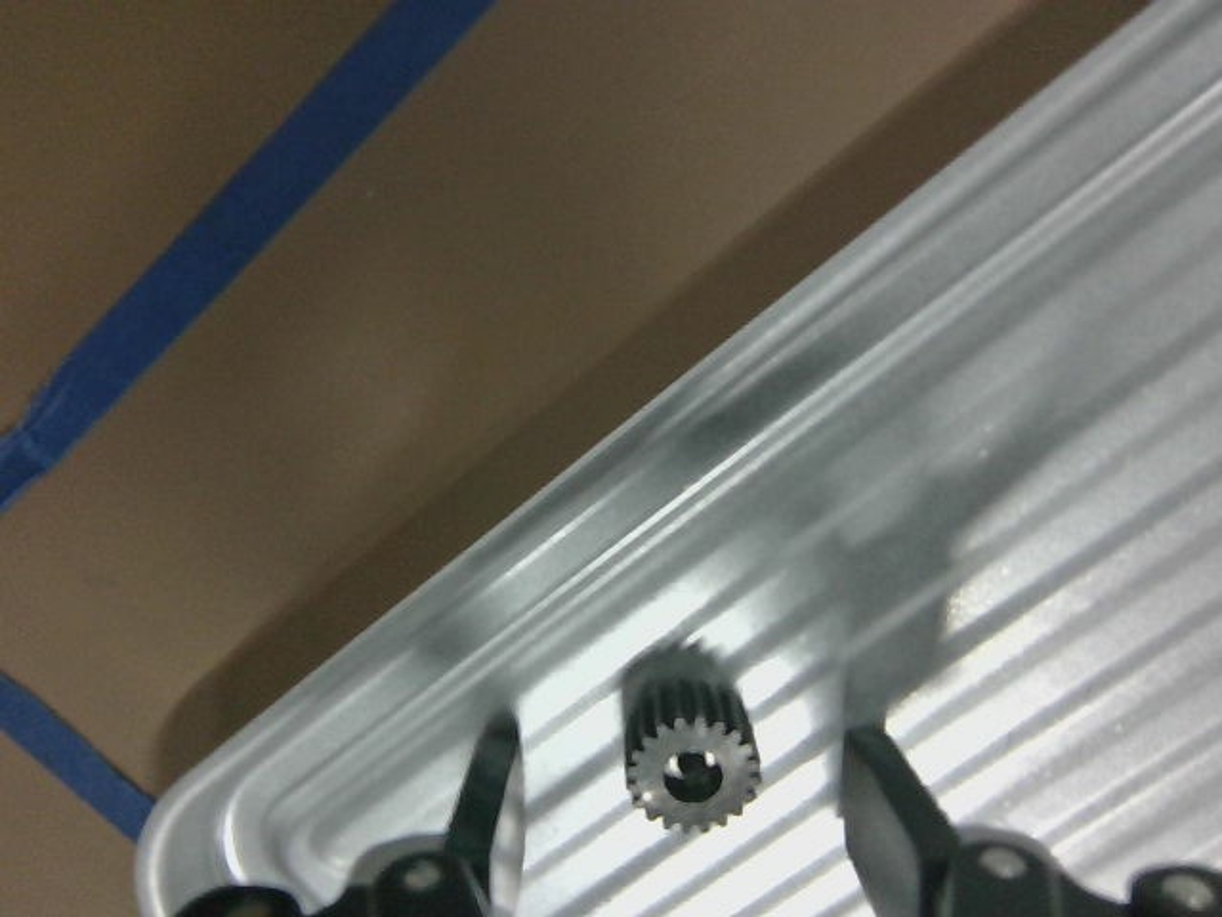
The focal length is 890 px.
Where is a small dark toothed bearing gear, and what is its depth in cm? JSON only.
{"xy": [690, 740], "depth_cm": 13.9}
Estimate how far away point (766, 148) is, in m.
0.132
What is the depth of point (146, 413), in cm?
14.5
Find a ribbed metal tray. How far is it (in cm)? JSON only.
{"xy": [930, 497], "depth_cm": 14.1}
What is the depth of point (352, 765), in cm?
15.6
